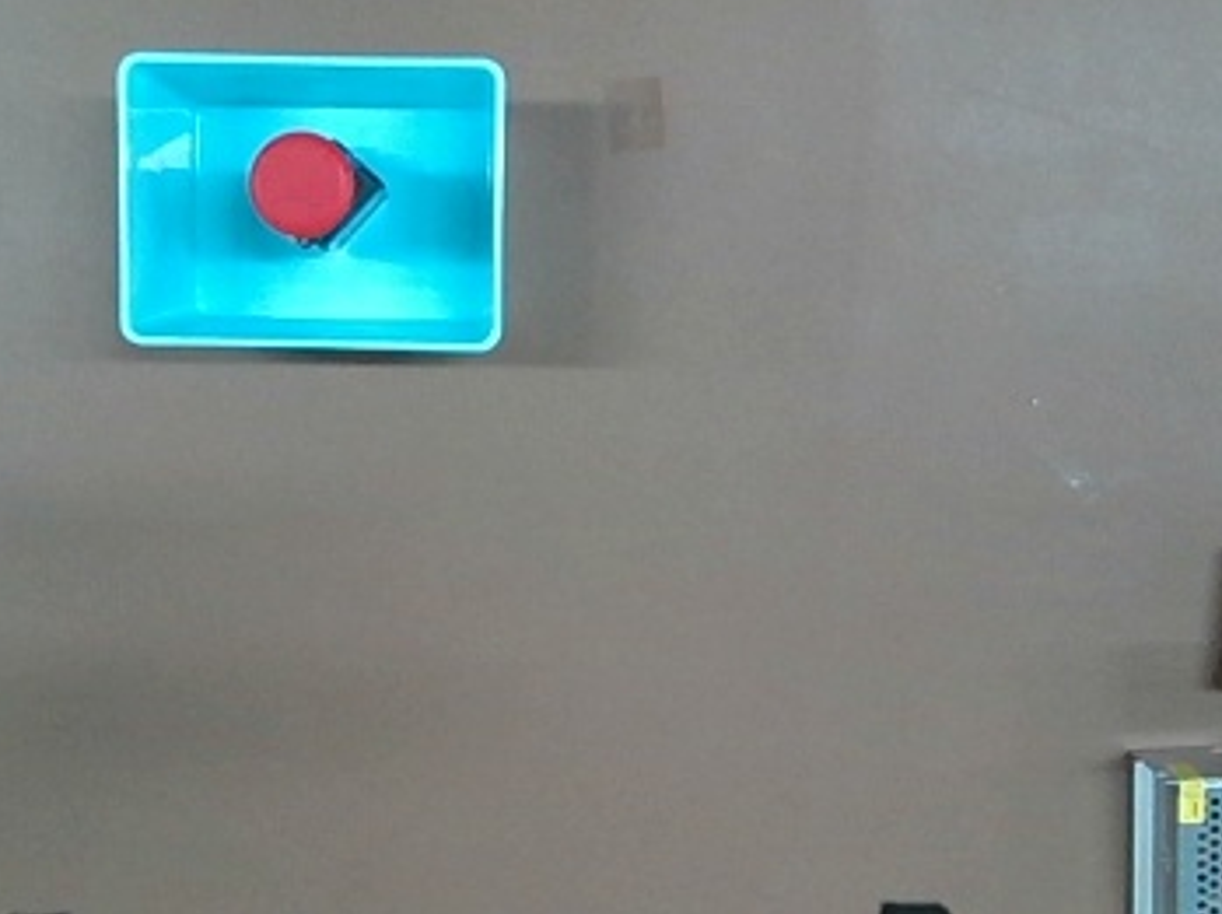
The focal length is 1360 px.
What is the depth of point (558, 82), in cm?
56.6
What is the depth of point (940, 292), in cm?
57.4
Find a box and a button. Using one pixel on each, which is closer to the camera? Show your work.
Box: at (439, 243), depth ≈ 57.2 cm
Button: at (299, 187), depth ≈ 49.2 cm
Compare the depths: 49.2 < 57.2
Answer: button
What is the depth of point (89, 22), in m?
0.565
